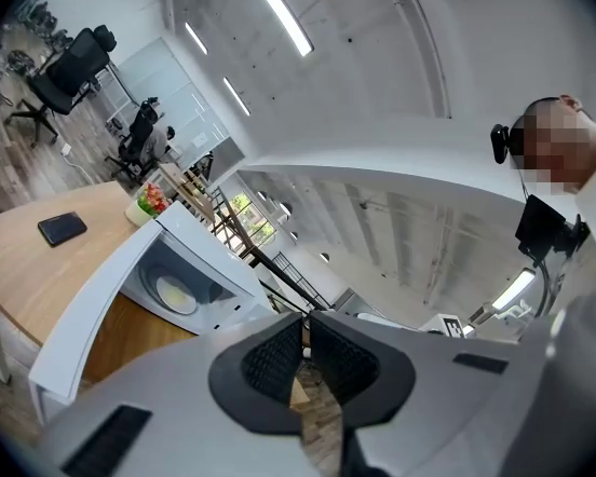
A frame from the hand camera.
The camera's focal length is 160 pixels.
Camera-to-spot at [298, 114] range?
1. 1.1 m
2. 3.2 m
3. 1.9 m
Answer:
2.
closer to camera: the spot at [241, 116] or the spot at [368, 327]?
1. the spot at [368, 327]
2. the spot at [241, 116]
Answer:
1.
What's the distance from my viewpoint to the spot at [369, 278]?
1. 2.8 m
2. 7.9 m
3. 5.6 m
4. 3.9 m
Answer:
3.
